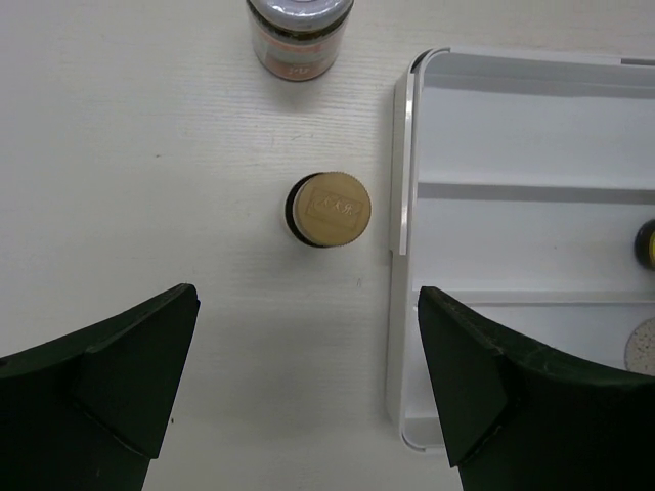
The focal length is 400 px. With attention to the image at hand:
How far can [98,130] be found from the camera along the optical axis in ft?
0.922

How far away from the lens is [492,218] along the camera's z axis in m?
0.301

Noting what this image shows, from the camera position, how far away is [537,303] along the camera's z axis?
310mm

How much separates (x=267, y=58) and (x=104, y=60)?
11.7cm

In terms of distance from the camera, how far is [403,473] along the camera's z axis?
1.057 ft

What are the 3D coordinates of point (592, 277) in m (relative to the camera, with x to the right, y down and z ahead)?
(0.214, 0.022, 0.313)

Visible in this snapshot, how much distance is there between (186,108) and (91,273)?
0.138m

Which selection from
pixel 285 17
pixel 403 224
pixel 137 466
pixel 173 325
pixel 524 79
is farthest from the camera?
pixel 524 79

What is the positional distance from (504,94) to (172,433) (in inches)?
13.98

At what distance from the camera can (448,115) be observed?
29.0cm

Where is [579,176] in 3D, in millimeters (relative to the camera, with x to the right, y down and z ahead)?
(198, -56, 303)

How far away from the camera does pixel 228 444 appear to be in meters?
0.309

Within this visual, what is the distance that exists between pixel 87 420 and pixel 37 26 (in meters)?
0.303

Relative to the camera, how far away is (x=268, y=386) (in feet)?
1.008

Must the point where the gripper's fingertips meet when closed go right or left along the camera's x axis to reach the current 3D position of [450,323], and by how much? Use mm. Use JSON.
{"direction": "right", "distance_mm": 42}

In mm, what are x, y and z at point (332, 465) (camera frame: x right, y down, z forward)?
(10, 172, 317)

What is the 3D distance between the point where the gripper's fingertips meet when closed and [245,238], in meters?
0.157

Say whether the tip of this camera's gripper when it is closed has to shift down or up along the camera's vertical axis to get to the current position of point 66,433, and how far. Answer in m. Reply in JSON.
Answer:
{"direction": "down", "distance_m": 0.019}

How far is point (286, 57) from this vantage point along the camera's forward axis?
0.801 feet

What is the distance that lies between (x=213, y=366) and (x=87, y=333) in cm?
21.9

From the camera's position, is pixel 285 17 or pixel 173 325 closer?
pixel 173 325

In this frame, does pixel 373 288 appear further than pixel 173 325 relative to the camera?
Yes

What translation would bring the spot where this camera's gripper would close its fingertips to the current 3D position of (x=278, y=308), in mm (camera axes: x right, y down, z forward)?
(-25, 28, 153)

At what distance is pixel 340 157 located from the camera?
296mm

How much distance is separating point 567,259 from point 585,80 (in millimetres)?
131

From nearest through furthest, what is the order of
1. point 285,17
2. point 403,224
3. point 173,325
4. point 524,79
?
point 173,325 < point 285,17 < point 403,224 < point 524,79

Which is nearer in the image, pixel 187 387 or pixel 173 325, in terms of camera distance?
pixel 173 325
